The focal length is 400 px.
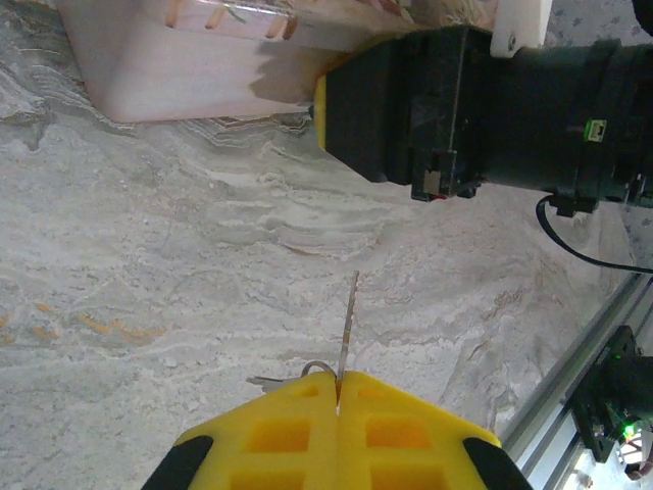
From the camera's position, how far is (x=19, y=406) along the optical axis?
0.452 feet

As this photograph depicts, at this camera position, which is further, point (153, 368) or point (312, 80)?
point (312, 80)

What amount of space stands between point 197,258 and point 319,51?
0.352ft

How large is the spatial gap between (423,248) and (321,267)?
9.7 cm

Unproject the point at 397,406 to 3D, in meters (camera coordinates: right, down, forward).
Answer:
(0.012, 0.030, 0.073)

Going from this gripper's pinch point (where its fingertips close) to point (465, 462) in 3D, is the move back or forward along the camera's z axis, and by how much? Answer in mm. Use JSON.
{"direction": "back", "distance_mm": 36}

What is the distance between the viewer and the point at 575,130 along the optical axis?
136 mm

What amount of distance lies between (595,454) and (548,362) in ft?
0.360

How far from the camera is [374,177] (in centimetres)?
18.2

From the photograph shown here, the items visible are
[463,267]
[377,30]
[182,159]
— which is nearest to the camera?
[377,30]

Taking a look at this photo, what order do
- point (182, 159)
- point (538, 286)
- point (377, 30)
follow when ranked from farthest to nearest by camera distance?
1. point (538, 286)
2. point (182, 159)
3. point (377, 30)

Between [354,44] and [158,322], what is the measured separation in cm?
14.4

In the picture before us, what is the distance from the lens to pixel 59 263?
154 mm

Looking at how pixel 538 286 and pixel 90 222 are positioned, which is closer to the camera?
pixel 90 222

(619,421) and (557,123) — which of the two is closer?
(557,123)

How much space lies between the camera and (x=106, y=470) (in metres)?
0.149

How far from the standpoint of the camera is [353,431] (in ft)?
0.215

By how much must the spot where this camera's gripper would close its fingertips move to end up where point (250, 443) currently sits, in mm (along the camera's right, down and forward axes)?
(-15, -3, -28)

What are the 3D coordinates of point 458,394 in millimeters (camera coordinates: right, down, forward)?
(91, 106, 284)

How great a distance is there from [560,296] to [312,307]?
1.061 ft

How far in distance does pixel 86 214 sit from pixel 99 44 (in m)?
0.066

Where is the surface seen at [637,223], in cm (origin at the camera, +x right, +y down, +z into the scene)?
(50.5, -3.7, 65.4)

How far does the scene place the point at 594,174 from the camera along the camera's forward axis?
0.137 metres

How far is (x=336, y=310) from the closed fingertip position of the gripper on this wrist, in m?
0.139

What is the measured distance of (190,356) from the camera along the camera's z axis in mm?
177

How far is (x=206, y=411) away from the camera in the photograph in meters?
0.176

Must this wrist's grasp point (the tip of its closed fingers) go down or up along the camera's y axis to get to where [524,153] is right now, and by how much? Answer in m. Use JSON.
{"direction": "up", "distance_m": 0.069}
